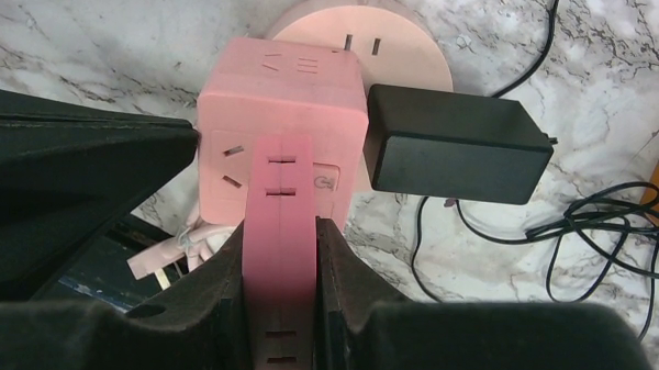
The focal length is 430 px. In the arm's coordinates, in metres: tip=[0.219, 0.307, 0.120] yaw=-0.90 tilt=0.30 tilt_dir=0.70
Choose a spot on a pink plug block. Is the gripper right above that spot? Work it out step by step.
Pink plug block: pixel (269, 87)
Spot straight below the gripper: (294, 226)
Error right in the picture ≈ -0.008 m
Error up in the picture ≈ 0.040 m
Picture right, in the arm's axes = (cos(yaw), sin(yaw)) = (cos(-0.90), sin(-0.90)) = (0.622, -0.783)
Picture up, in the arm's axes = (-sin(yaw), cos(yaw)) = (0.783, 0.622)
Move = error right × picture right + error up × picture up = -0.008 × (0.622, -0.783) + 0.040 × (0.783, 0.622) = (0.026, 0.031) m
New position = tip + move = (0.219, 0.307) + (0.026, 0.031) = (0.245, 0.338) m
Length of the move = √(0.026² + 0.031²) = 0.040 m
Lined up (within 0.02 m)? 0.040 ≥ 0.02, so no
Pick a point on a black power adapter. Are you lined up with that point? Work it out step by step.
Black power adapter: pixel (435, 144)
Spot straight below the gripper: (294, 226)
Error right in the picture ≈ 0.055 m
Error up in the picture ≈ 0.014 m
Picture right, in the arm's axes = (cos(yaw), sin(yaw)) = (cos(-0.90), sin(-0.90)) = (0.622, -0.783)
Picture up, in the arm's axes = (-sin(yaw), cos(yaw)) = (0.783, 0.622)
Move = error right × picture right + error up × picture up = 0.055 × (0.622, -0.783) + 0.014 × (0.783, 0.622) = (0.045, -0.034) m
New position = tip + move = (0.219, 0.307) + (0.045, -0.034) = (0.264, 0.273) m
Length of the move = √(0.045² + (-0.034)²) = 0.056 m
Lined up (within 0.02 m)? 0.056 ≥ 0.02, so no
